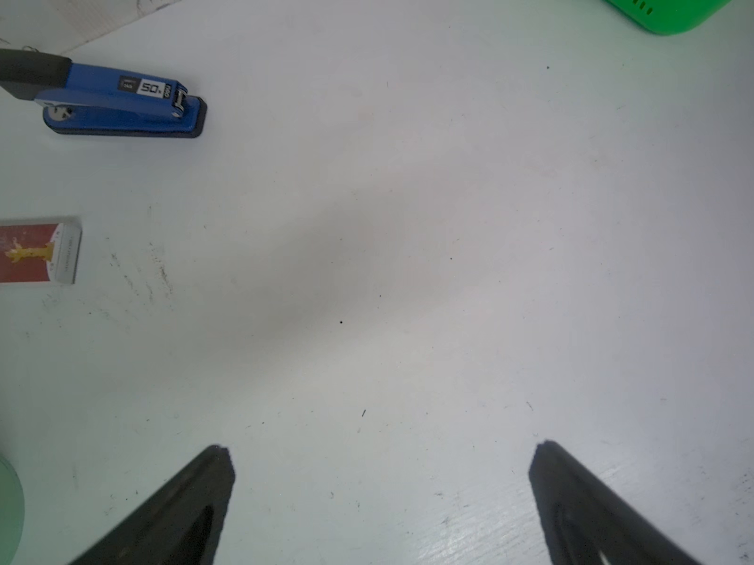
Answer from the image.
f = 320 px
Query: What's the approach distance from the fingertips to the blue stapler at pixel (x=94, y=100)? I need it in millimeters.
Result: 236
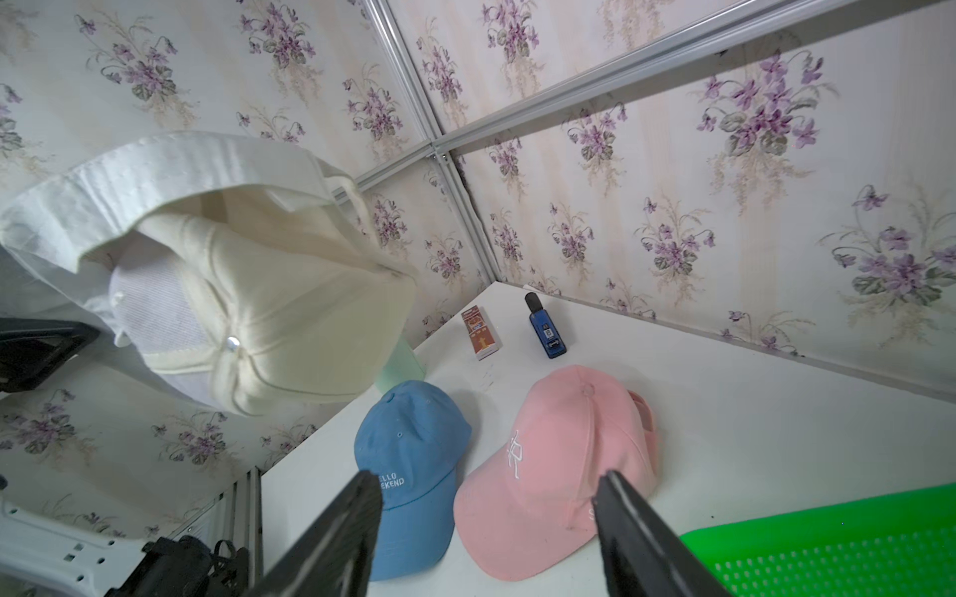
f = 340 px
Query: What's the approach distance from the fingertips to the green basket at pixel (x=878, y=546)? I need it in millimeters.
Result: 75
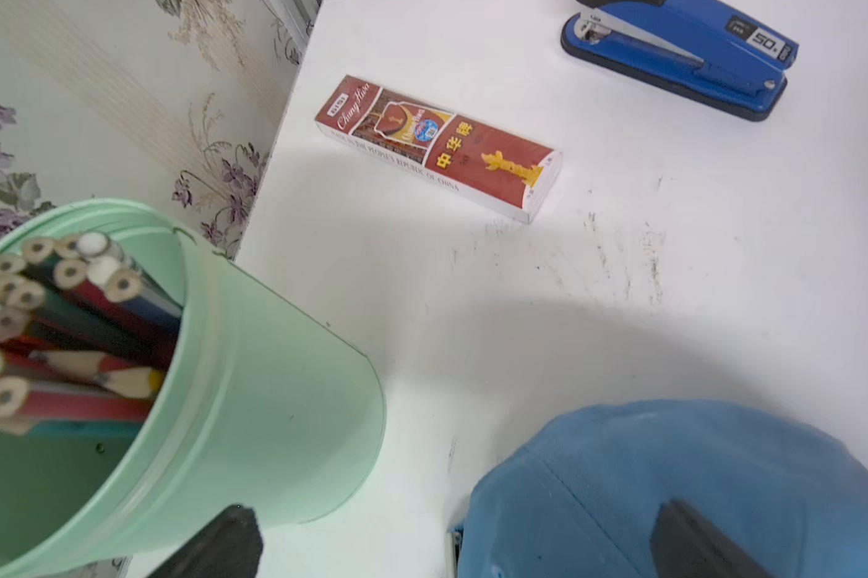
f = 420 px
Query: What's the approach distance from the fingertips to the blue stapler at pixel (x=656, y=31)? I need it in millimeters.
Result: 252
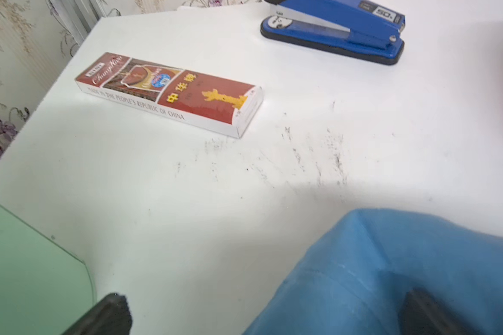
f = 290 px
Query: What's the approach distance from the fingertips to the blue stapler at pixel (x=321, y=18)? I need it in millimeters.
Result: 248
